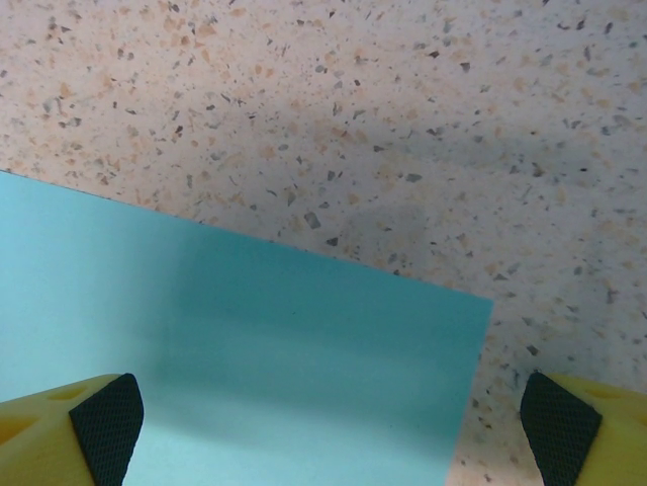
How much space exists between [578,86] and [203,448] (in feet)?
0.446

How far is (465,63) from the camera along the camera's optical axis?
0.330 ft

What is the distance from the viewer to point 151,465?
109mm

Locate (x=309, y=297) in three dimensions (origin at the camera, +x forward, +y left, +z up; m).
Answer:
(0.105, 0.004, -0.013)

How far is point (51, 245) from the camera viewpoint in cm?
11.3

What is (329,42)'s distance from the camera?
0.104 metres

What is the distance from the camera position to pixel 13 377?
0.373ft

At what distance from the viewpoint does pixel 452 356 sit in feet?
0.331

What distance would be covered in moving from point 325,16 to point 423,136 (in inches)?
1.63

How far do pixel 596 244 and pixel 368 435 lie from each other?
0.075 meters

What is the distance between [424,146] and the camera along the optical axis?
102mm

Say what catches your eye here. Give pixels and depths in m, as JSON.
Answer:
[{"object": "paper", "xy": [253, 344], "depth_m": 0.106}]

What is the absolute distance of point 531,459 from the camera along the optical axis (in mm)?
99

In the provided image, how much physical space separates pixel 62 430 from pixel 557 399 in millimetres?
95

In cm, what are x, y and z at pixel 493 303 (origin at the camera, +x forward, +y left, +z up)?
(10.0, -4.3, -1.4)
